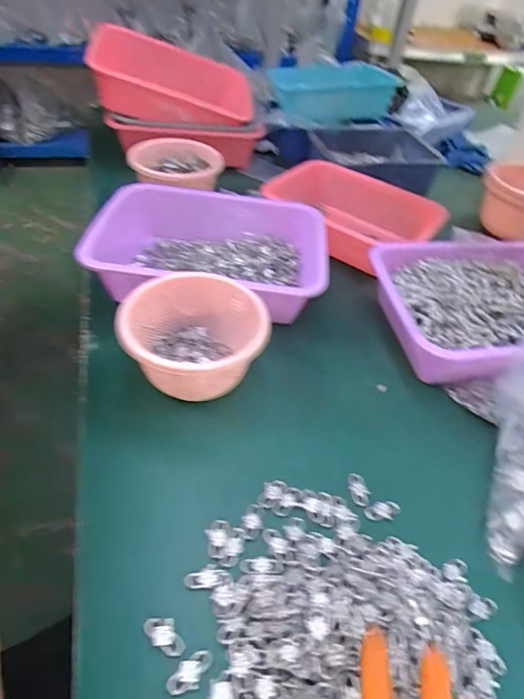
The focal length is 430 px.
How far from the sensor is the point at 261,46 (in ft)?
7.180

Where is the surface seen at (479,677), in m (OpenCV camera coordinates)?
(0.158, 0.239, 0.314)

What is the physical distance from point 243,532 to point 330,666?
118 millimetres

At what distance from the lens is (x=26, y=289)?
1.640 m

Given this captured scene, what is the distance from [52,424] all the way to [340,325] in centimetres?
100.0

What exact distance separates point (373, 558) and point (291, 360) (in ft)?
0.796

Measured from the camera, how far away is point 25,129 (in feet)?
6.476

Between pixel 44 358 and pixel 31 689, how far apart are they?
1161 millimetres

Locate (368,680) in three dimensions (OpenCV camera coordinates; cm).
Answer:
(6.1, 18.8, 24.5)

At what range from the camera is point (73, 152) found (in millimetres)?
2081

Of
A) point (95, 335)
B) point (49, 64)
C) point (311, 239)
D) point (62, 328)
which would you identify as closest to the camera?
point (95, 335)

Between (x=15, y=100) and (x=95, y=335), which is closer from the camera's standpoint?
(x=95, y=335)

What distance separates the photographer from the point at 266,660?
0.312m

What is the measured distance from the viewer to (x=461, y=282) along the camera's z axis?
545mm

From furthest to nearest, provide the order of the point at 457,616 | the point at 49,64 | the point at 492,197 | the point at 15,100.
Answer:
the point at 15,100, the point at 49,64, the point at 492,197, the point at 457,616

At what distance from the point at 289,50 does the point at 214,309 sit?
7.501 ft

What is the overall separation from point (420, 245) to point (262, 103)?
1.884 feet

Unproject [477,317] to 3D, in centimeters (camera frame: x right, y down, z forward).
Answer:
(26.1, -3.8, 52.2)

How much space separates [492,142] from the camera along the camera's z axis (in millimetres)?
1136

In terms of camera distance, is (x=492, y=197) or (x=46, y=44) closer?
(x=492, y=197)

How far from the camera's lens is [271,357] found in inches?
20.96

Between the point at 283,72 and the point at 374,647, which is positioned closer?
the point at 374,647

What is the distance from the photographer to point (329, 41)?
2.178 m
